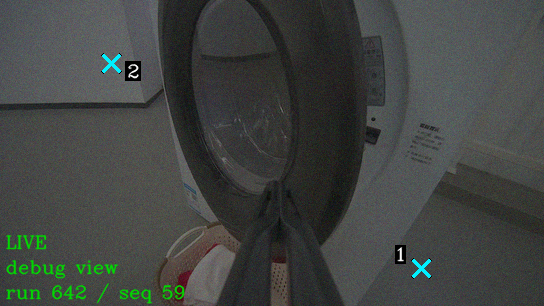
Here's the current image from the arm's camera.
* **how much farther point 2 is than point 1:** 74.9 cm
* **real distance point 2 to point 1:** 203.4 cm
